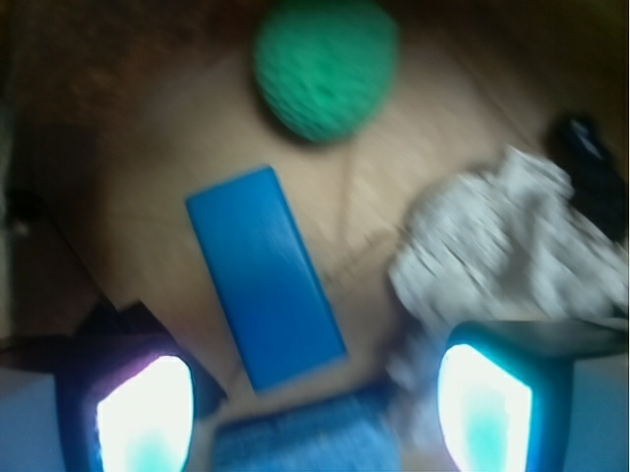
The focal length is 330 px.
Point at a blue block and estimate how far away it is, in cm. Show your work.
Location: (285, 331)
Edges: (228, 182), (301, 374)
Apparent span = √((301 - 228)² + (374 - 182)²) = 205 px
True span ≈ 5.8 cm
Depth = focal length × true span / apparent span = 330 × 5.8 / 205 = 9.3 cm
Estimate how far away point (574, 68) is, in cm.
10.1
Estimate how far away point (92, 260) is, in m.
0.108
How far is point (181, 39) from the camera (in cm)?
10.4
